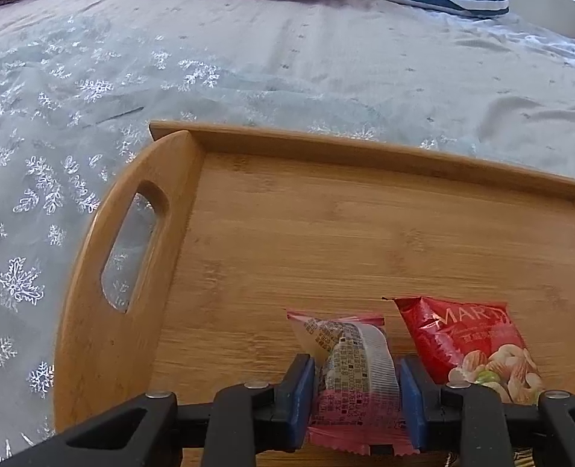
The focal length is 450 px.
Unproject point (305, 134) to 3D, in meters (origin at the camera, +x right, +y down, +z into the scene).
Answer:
(0.012, -0.070, 0.314)

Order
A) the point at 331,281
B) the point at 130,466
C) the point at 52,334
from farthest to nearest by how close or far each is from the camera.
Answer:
the point at 331,281 → the point at 52,334 → the point at 130,466

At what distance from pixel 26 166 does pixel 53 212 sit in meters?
0.06

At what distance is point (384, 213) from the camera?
27.8cm

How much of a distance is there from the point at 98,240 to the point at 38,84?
1.005 ft

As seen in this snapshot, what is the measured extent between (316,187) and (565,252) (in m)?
0.18

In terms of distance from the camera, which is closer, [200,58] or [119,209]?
[119,209]

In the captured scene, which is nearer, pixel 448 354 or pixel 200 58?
pixel 448 354

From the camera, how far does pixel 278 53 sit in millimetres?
539

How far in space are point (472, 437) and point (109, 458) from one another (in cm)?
6.6

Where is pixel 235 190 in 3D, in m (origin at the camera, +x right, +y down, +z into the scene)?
(-0.032, -0.027, 0.280)

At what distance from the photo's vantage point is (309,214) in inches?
10.61

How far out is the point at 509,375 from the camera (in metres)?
0.14

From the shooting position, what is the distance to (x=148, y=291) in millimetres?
198

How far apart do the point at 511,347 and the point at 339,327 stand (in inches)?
2.72

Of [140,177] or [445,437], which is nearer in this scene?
[445,437]

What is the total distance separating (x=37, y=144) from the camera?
11.47 inches

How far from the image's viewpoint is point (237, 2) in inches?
31.29

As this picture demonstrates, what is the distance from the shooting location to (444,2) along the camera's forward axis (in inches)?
40.59

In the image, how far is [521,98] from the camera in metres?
0.54

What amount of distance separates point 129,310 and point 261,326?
5.9 cm

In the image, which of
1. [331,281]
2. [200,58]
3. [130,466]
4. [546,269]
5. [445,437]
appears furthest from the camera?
[200,58]

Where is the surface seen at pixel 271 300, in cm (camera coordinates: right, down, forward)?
(-0.8, 3.2, 21.4)
